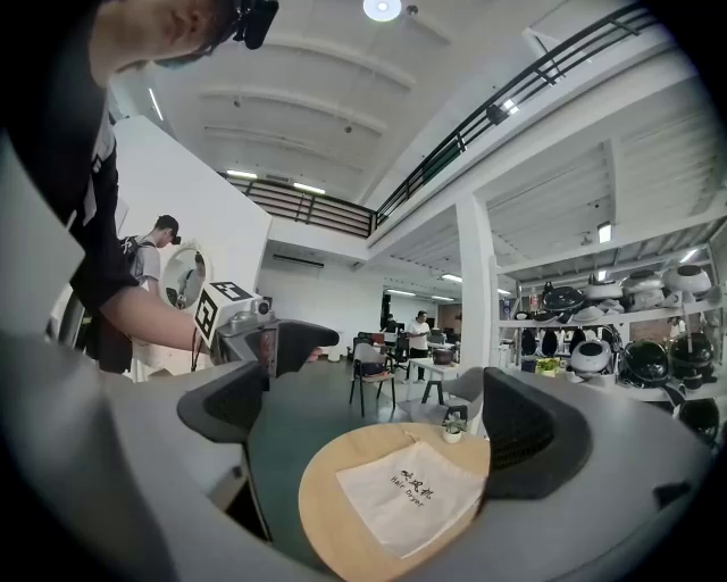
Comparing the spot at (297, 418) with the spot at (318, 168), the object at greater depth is the spot at (318, 168).
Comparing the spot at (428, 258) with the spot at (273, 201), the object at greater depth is the spot at (428, 258).
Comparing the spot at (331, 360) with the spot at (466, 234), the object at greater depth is the spot at (331, 360).
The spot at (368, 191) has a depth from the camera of 4.6 m.
